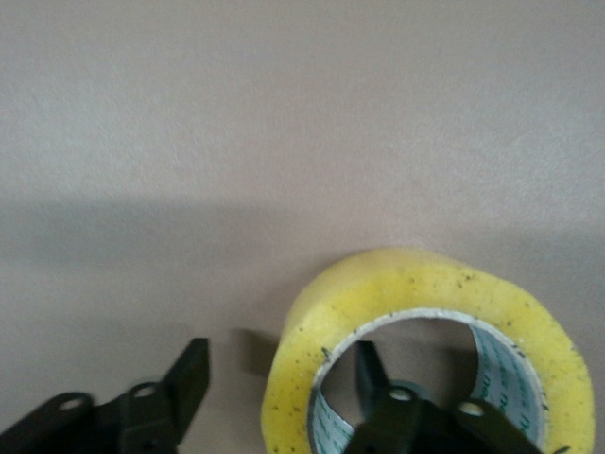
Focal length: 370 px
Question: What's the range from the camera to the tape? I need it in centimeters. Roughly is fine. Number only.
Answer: 11

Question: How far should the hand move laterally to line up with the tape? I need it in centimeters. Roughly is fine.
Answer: right 8

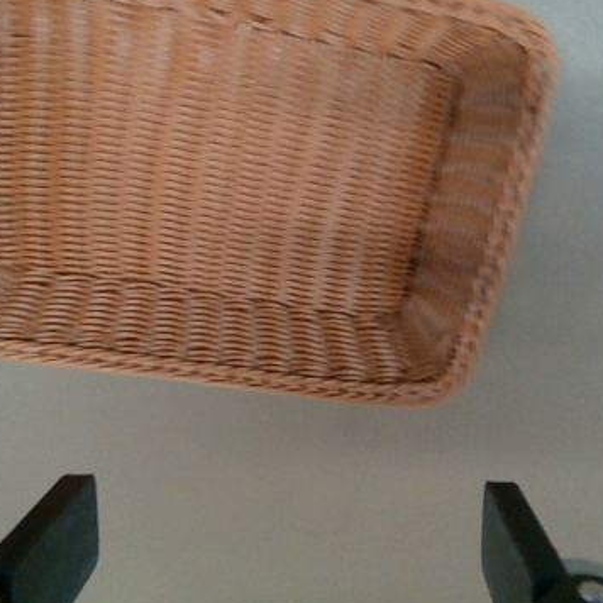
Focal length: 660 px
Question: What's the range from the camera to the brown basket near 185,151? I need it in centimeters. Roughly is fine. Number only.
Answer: 40

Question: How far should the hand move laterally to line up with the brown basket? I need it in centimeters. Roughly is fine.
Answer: left 8

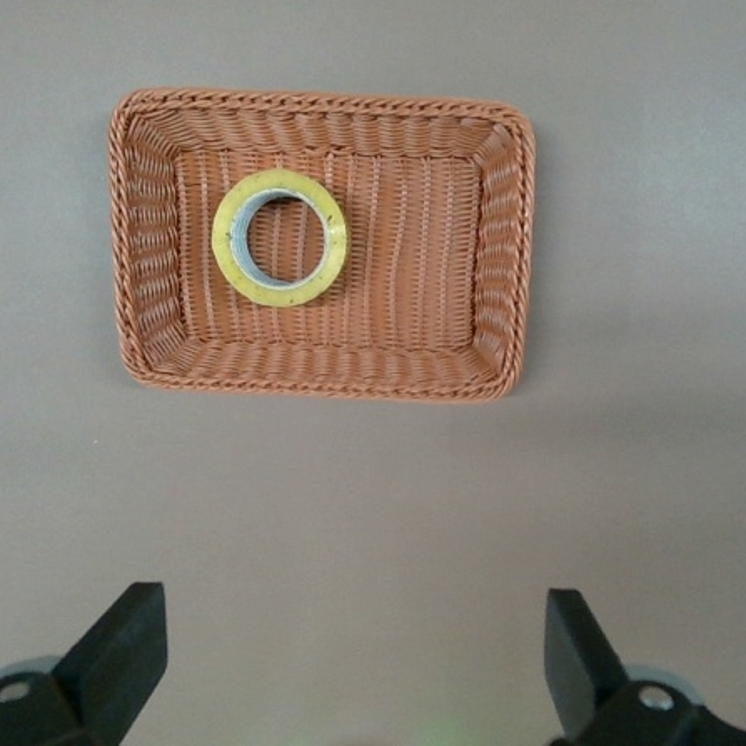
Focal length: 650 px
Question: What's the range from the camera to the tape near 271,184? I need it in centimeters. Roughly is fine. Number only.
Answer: 53

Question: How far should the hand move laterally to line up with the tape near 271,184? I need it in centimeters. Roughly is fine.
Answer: left 9

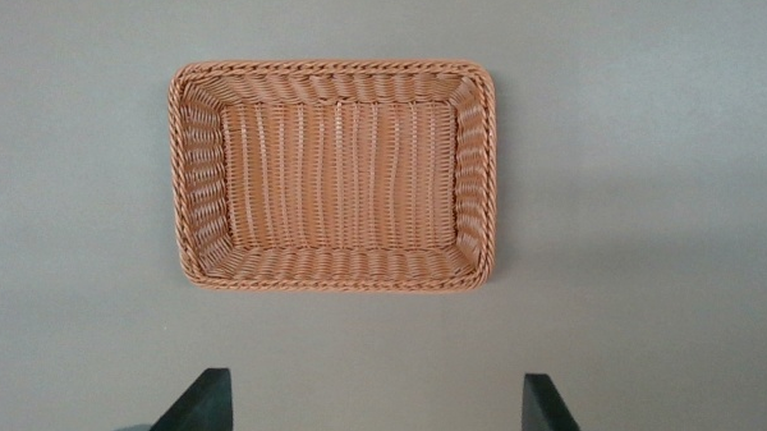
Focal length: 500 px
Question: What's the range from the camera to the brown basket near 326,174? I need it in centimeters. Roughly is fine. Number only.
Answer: 58

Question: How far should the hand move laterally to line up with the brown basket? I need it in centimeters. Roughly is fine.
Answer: left 9

